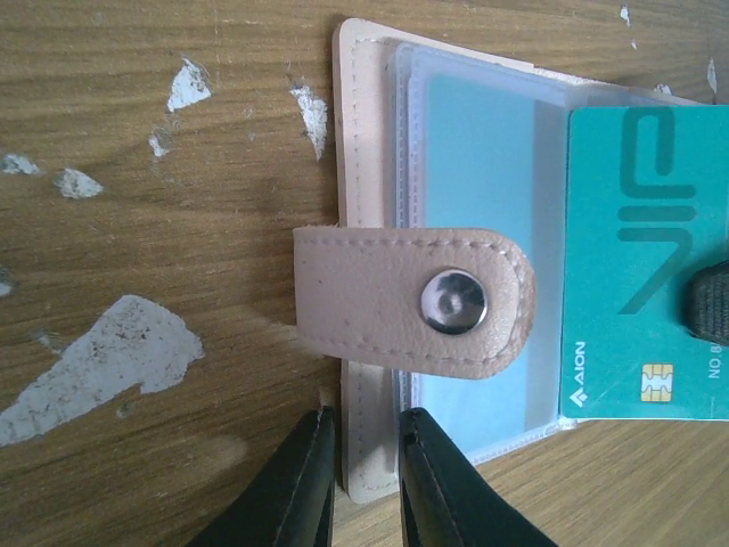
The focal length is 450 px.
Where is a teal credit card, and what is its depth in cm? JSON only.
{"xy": [649, 168], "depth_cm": 11.1}
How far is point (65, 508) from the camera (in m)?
0.07
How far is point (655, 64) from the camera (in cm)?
15.0
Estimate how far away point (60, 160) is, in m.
0.07
